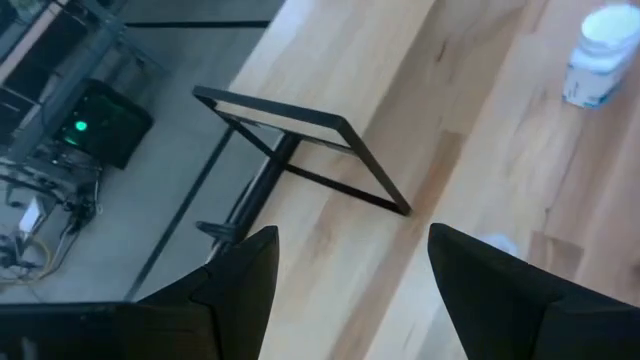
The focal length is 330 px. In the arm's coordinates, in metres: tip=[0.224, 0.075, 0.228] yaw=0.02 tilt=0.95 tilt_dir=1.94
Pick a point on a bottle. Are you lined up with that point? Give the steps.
Bottle: at (603, 54)
Spot straight below the gripper: (449, 321)
Gap right in the image ≈ 0.169 m
Gap up in the image ≈ 0.188 m
Image right, in the arm's axes = (cos(yaw), sin(yaw)) = (cos(0.02), sin(0.02)) = (1.000, 0.020)
Image up, in the arm's axes = (-sin(yaw), cos(yaw)) = (-0.020, 1.000)
Move = gap right × image right + gap up × image up = 0.169 × (1.000, 0.020) + 0.188 × (-0.020, 1.000) = (0.165, 0.191) m
New position = tip + move = (0.224, 0.075) + (0.165, 0.191) = (0.389, 0.266) m
Distance to move = √(0.165² + 0.191²) = 0.252 m
Lined up (within 0.02 m)? 0.252 ≥ 0.02, so no
